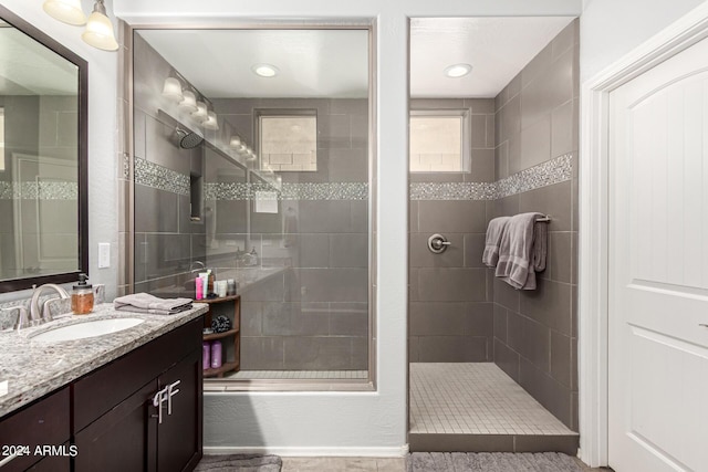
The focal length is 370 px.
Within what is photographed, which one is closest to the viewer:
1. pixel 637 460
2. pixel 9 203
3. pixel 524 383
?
pixel 9 203

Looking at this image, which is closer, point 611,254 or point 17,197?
point 17,197

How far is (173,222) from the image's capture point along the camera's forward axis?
2.26 m

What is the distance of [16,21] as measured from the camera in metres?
1.43

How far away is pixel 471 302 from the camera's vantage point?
3.23 metres

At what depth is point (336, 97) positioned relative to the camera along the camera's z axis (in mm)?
2205

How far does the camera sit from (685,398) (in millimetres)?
1483

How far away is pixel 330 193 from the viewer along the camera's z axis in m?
2.24

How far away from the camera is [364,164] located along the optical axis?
2150mm

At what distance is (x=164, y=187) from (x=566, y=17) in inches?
97.3

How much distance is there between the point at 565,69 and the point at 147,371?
2529 mm

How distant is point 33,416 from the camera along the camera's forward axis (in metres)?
0.87

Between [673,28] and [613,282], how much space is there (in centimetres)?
112

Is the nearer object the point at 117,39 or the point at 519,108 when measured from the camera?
the point at 117,39

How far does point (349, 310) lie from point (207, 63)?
169 cm

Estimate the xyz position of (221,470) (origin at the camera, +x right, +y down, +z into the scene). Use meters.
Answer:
(-0.66, 1.18, 1.87)

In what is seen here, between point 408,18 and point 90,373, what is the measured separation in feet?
6.93

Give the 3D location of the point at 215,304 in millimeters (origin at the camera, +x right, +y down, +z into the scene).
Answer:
(-861, 425, 2312)

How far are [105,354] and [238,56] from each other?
1.76 m

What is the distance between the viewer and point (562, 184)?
214cm

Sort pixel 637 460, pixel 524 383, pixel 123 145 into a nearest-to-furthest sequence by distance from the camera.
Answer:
pixel 637 460
pixel 123 145
pixel 524 383

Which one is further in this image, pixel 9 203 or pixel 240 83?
pixel 240 83

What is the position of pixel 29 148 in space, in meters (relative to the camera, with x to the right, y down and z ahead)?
(-1.30, -0.35, 1.49)
